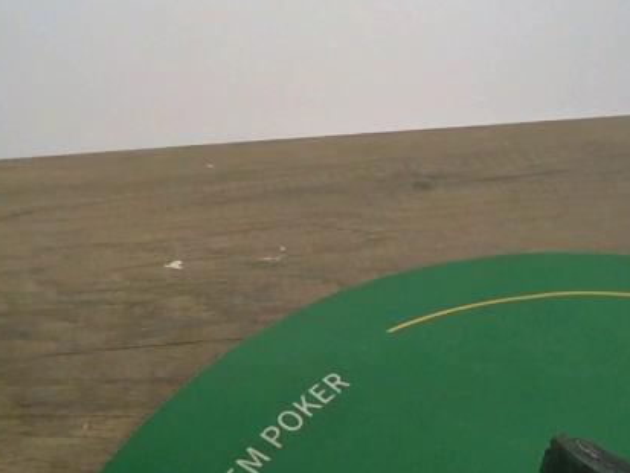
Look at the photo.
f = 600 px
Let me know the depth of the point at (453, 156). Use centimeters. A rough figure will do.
46 centimeters

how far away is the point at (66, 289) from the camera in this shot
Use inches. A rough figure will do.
12 inches

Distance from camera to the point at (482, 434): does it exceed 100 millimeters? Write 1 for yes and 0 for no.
1

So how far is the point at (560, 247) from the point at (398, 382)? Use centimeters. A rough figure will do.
15 centimeters

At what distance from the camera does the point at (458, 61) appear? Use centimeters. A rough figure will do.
48 centimeters

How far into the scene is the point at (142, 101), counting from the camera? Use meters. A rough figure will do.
0.46 meters

